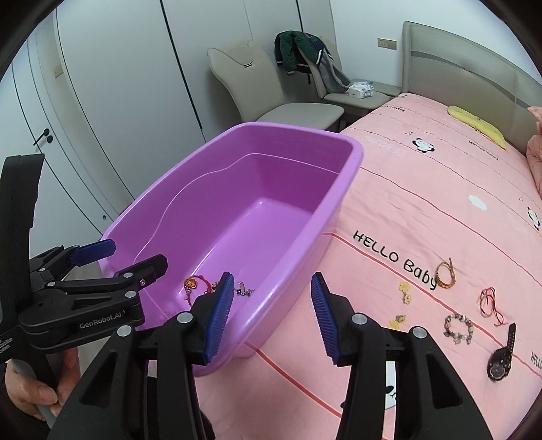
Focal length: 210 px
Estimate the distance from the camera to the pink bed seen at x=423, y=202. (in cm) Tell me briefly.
Close to 41.3 centimeters.
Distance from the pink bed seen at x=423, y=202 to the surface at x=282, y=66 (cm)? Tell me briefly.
125.8 centimeters
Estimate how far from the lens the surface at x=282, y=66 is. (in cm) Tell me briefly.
Depth: 106.7 centimeters.
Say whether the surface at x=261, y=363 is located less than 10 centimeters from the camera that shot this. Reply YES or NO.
NO
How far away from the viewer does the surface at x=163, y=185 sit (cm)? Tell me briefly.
29.0 centimeters from the camera.
